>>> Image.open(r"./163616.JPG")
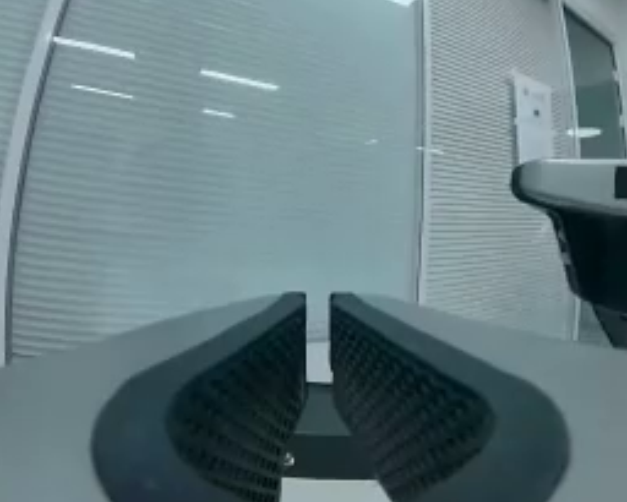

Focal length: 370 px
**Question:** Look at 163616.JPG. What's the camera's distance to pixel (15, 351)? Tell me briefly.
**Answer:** Pixel (15, 351) sits 0.743 m from the camera.

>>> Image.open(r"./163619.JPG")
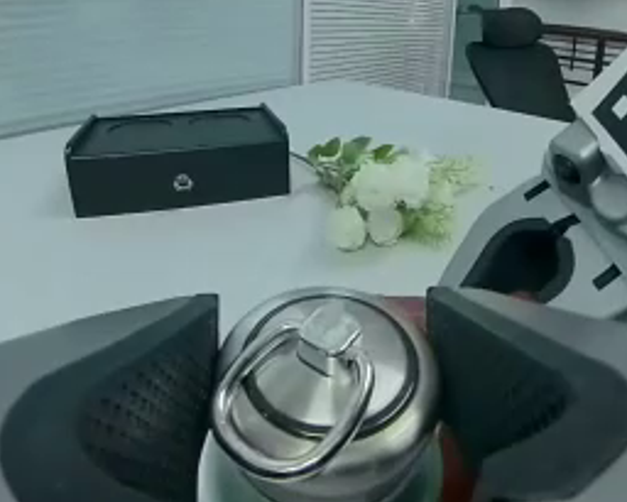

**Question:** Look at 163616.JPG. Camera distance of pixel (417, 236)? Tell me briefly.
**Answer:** Relative to the camera, pixel (417, 236) sits at a depth of 1.158 m.

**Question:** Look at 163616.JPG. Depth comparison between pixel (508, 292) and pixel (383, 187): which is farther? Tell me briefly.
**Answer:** Out of pixel (508, 292) and pixel (383, 187), the one further from the camera is pixel (508, 292).

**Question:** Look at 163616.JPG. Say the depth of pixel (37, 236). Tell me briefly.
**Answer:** Relative to the camera, pixel (37, 236) sits at a depth of 0.724 m.

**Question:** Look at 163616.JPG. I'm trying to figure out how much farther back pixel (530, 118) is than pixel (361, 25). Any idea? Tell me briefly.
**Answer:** From the viewpoint, pixel (530, 118) is farther than pixel (361, 25) by approximately 0.412 m.

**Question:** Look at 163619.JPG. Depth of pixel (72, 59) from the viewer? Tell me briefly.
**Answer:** From where the picture was taken, pixel (72, 59) is about 0.598 m away.

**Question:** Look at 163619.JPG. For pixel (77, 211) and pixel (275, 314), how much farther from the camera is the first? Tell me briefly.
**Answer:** From the camera, pixel (77, 211) is more distant than pixel (275, 314) by 0.275 m.

